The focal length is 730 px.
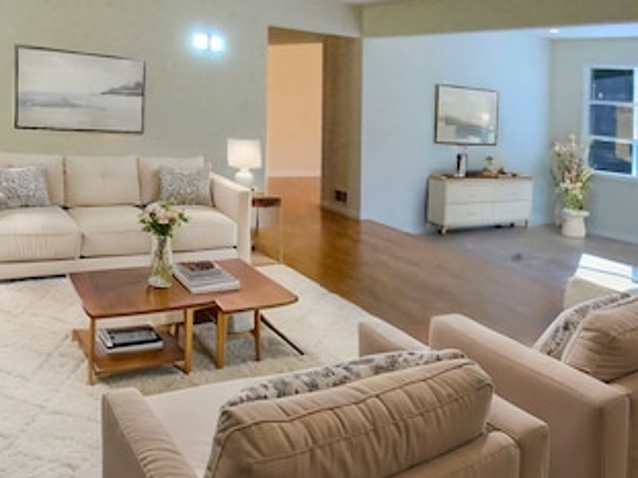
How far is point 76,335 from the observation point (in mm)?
4269

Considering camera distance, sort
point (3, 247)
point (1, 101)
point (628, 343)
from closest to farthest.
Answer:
point (628, 343), point (3, 247), point (1, 101)

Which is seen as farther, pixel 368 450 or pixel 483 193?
pixel 483 193

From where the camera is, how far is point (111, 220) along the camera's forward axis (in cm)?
587

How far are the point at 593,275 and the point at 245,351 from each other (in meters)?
3.79

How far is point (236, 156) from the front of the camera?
23.5ft

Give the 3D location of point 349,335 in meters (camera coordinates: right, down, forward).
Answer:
(0.20, 0.61, 4.59)

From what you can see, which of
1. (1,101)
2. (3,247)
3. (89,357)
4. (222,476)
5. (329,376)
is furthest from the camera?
(1,101)

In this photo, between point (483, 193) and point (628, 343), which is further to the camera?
point (483, 193)

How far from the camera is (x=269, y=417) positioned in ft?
4.30

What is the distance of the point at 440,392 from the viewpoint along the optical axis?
1.49 meters

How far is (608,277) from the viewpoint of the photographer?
6545 millimetres

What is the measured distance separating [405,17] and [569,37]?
3.65 metres

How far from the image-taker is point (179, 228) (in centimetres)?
600

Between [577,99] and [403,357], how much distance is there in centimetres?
958

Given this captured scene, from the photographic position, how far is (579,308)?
2172mm

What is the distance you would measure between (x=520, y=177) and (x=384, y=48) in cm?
256

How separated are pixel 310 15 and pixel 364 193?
2.13m

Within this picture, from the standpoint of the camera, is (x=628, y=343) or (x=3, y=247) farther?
(x=3, y=247)

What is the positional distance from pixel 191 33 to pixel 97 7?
0.92 meters

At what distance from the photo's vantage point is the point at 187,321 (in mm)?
3927

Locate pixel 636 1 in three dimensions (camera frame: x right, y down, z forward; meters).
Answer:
(2.31, -1.71, 5.39)

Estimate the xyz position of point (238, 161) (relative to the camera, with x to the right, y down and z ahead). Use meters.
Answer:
(-0.75, -0.72, 7.16)
